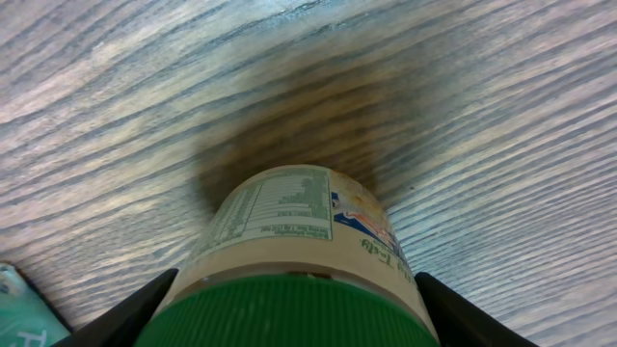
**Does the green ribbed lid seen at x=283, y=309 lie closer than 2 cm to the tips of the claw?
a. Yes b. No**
b

